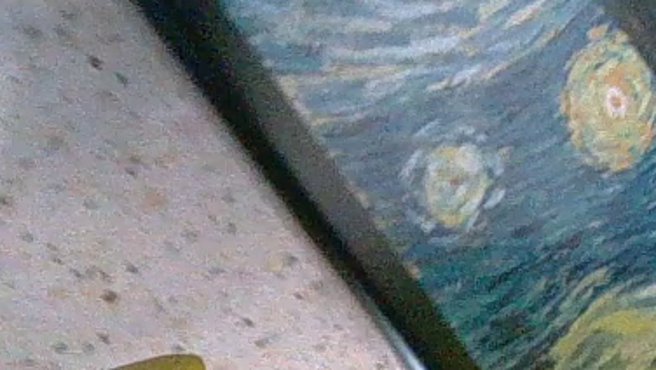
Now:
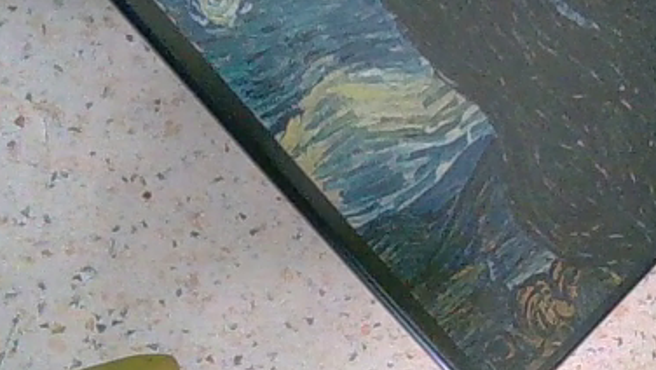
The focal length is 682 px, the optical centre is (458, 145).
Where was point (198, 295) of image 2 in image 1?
out of view
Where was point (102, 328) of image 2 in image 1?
out of view
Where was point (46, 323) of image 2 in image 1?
out of view
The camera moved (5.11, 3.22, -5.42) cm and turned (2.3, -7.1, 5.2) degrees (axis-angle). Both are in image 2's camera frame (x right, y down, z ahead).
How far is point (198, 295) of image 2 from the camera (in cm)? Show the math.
Match in image 1: out of view, so can't triangulate
Depth ≈ 20.3 cm
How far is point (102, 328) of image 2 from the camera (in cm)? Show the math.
Match in image 1: out of view, so can't triangulate
Depth ≈ 19.5 cm
